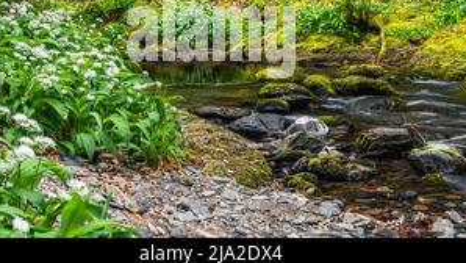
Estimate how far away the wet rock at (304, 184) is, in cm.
580.1
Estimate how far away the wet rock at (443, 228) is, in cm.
479.3
